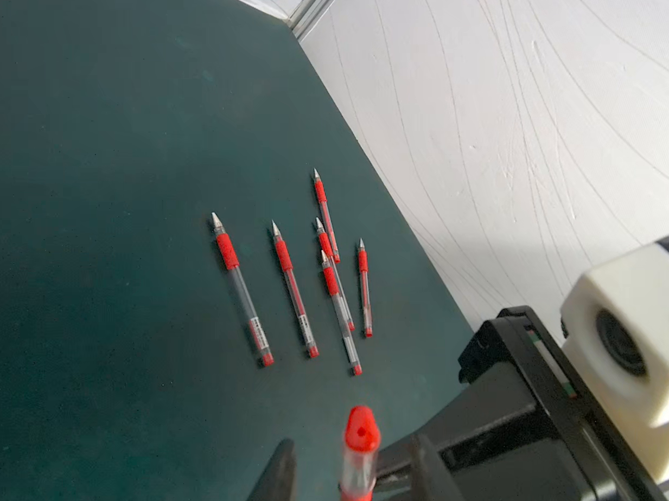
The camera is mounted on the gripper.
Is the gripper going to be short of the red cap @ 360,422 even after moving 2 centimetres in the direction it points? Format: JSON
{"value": false}

